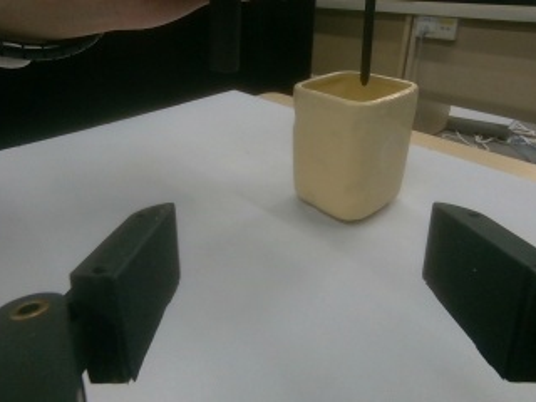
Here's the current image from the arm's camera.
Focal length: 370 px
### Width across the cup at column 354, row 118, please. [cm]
approx. 9.8 cm

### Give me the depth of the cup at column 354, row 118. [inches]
approx. 10.7 in

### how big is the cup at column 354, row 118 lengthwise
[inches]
approx. 5.6 in

